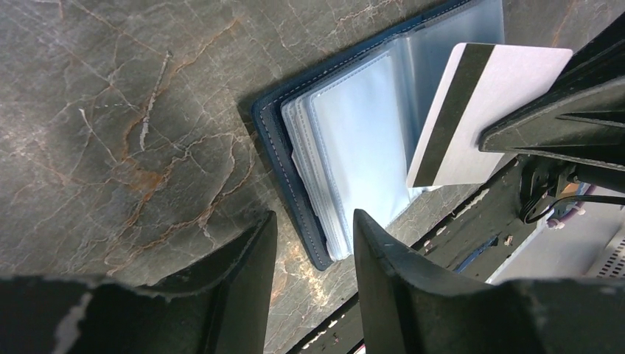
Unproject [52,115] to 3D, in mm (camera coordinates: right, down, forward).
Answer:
(-80, -19, 95)

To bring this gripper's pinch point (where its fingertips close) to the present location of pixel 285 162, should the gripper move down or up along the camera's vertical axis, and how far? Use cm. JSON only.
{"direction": "up", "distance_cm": 2.5}

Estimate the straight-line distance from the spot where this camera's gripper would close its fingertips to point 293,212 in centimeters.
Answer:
1.1

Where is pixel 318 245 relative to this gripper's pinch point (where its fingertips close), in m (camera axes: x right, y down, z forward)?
(0.002, 0.017, 0.021)

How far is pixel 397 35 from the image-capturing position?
0.489ft

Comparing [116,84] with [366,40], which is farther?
[366,40]

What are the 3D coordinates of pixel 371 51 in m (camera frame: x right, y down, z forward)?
(0.024, -0.057, 0.144)

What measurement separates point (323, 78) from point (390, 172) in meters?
0.063

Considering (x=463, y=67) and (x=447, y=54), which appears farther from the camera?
(x=447, y=54)

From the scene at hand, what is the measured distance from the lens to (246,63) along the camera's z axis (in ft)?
0.401

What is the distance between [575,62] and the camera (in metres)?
0.147

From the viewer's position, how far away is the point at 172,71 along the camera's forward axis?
10.9cm

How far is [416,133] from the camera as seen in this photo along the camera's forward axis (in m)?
0.174

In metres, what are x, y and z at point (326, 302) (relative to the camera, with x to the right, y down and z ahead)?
(0.005, 0.077, 0.197)

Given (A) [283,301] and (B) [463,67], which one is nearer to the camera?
(B) [463,67]

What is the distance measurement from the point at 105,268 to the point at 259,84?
3.60 inches

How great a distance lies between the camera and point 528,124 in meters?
0.155

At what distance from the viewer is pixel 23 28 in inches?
3.40

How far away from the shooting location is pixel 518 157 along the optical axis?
0.917 feet

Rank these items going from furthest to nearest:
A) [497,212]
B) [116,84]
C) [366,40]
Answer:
[497,212], [366,40], [116,84]

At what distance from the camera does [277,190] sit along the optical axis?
0.491ft

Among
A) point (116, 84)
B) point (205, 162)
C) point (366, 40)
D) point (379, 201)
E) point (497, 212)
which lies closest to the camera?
point (116, 84)

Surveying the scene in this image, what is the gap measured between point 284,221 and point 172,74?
8.3 centimetres

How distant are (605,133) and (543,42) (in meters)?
0.118

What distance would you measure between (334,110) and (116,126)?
0.080 metres

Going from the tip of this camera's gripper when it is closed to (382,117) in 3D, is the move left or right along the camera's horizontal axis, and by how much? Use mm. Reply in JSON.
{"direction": "right", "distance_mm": 33}

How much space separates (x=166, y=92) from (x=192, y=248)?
6.5 centimetres
